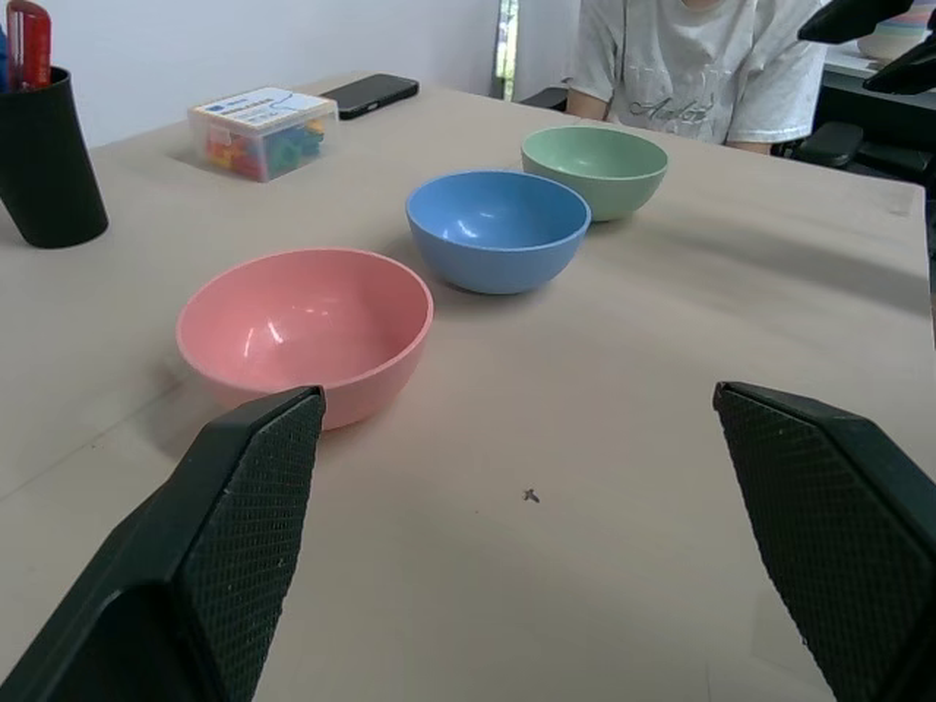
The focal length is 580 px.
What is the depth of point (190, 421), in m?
0.318
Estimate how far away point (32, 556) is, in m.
0.253
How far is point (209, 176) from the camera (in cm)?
59.1
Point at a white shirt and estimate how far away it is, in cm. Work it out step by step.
Location: (702, 66)
Edges: (571, 77), (821, 77)
Size in the image = 821 - 571 = 250 px
Physical size: about 43.9 cm
Distance = focal length * physical size / size in the image = 580 * 43.9 / 250 = 101.8 cm
